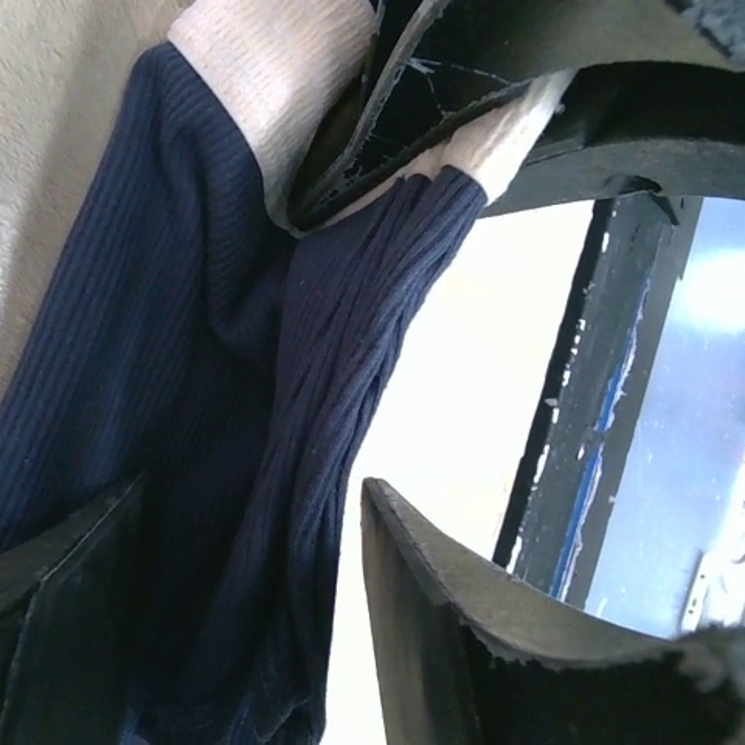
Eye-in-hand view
Is the navy fabric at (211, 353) left or right of the gripper, and by how much? Round it.
Answer: 1 cm left.
From the tips of the fingers, how far forward along the approach axis is the navy fabric?
[A] 2 cm [B] 4 cm [C] 6 cm [D] 1 cm
Answer: A
